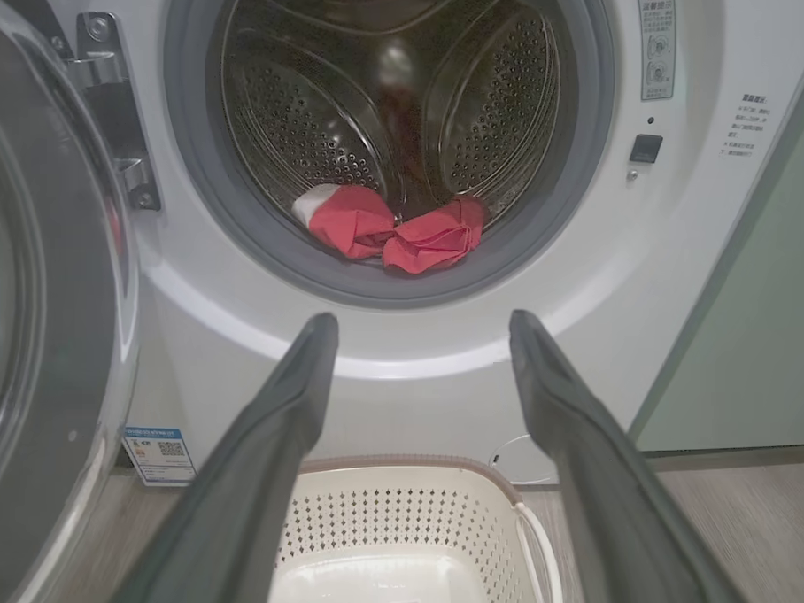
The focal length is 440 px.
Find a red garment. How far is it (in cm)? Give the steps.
Pixel: (434, 238)
Edge pixels: (385, 265), (486, 214)
Size in pixels = √((486 − 385)² + (265 − 214)²) = 113 px
Real size ≈ 11.8 cm
Depth = focal length × real size / size in pixels = 440 × 11.8 / 113 = 45.9 cm
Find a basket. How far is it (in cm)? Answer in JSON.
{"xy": [411, 530], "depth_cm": 54.2}
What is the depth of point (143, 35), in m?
0.294
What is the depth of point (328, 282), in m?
0.423
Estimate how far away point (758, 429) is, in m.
0.611
